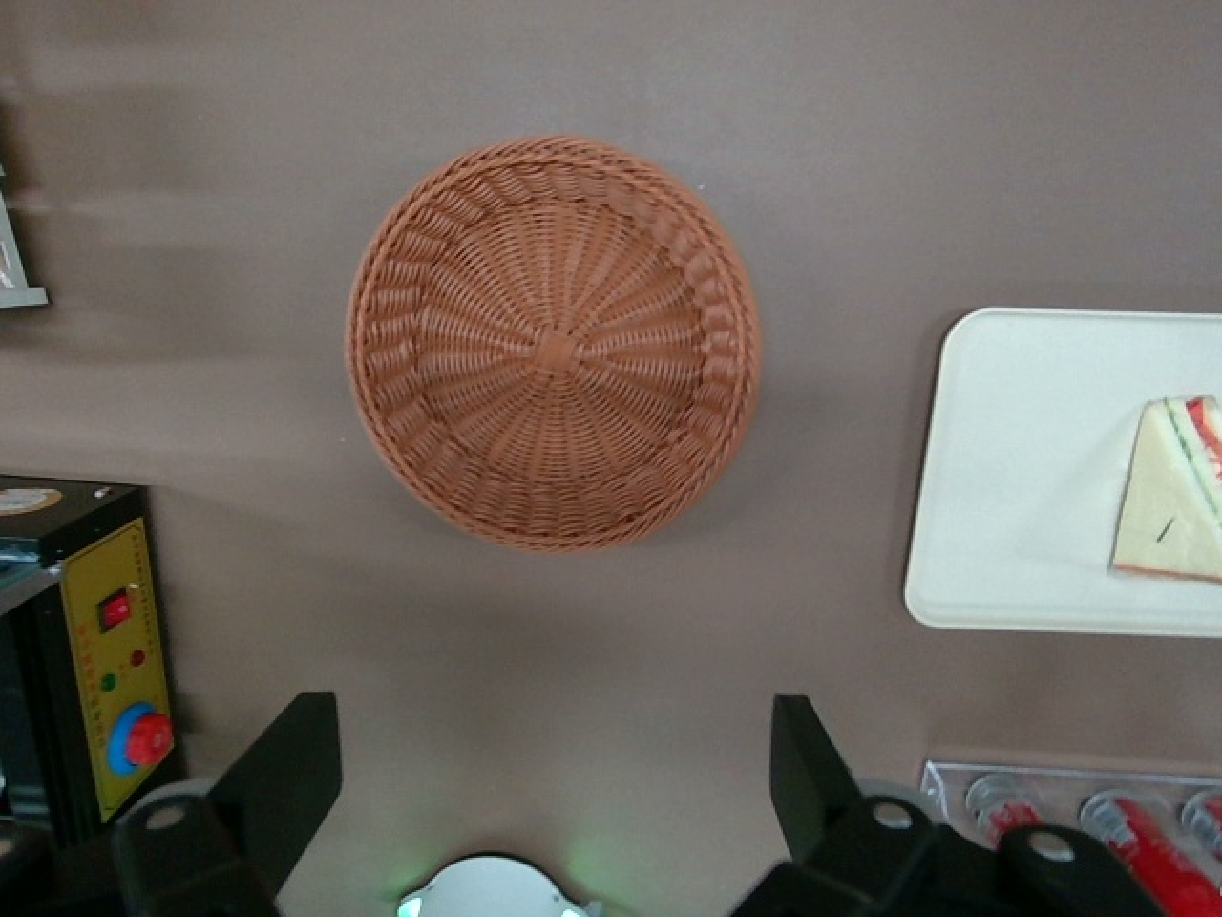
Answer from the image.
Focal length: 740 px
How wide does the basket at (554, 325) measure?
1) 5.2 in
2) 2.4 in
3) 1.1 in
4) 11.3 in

4

